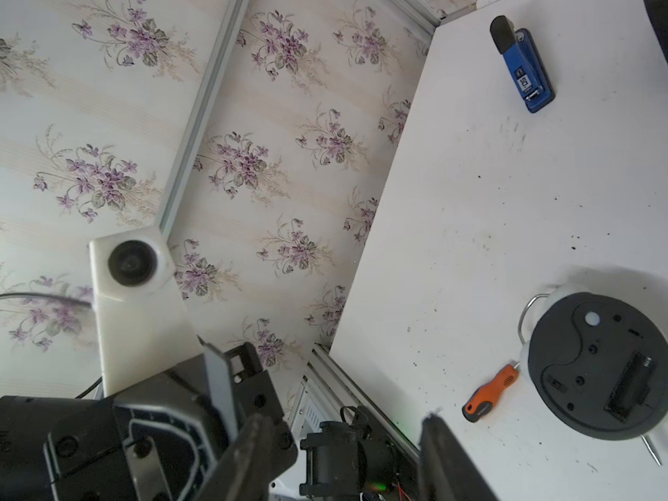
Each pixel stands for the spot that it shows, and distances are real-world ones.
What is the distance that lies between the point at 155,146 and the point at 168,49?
153 mm

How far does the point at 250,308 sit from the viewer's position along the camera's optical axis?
759 millimetres

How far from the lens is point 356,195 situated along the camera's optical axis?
81.9cm

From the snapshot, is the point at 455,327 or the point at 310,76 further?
the point at 310,76

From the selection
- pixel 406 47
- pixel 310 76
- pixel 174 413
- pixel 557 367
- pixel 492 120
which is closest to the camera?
pixel 174 413

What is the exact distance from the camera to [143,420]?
0.535 ft

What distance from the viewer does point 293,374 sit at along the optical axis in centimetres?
83.7

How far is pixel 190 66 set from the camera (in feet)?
2.020

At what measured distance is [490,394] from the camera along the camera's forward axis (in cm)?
44.5

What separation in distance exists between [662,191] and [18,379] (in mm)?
896

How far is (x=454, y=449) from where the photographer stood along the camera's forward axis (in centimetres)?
7.8

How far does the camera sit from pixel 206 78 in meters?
0.603

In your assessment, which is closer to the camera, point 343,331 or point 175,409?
point 175,409

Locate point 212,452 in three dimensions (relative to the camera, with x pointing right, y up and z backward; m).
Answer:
(-0.043, -0.067, -0.134)

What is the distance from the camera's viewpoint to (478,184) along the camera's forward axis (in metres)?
0.559

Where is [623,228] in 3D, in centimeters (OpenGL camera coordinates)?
(31.0, 2.2, -38.3)

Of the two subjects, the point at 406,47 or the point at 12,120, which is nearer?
the point at 12,120

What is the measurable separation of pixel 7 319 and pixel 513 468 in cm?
72.8

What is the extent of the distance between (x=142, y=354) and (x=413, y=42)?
0.844 m

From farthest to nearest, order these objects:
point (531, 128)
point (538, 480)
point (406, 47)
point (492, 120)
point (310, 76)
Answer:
1. point (406, 47)
2. point (310, 76)
3. point (492, 120)
4. point (531, 128)
5. point (538, 480)

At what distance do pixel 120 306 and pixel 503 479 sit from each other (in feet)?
1.458

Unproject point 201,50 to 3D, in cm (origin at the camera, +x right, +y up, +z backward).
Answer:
(-23.2, 32.8, -61.8)

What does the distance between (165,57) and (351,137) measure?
38.2 cm
